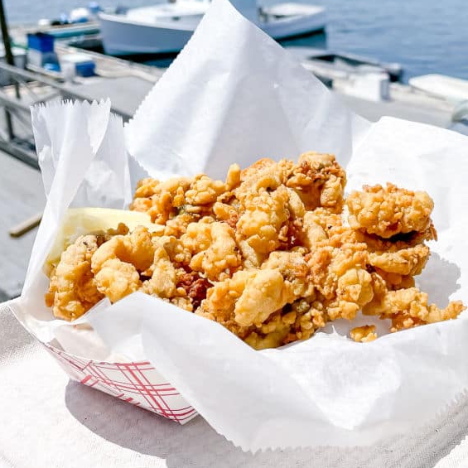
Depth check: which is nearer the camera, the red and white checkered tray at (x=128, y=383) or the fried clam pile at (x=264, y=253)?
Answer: red and white checkered tray
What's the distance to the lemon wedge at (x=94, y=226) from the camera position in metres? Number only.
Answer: 0.372
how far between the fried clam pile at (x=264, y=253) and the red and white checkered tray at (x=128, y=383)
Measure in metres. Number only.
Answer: 0.088
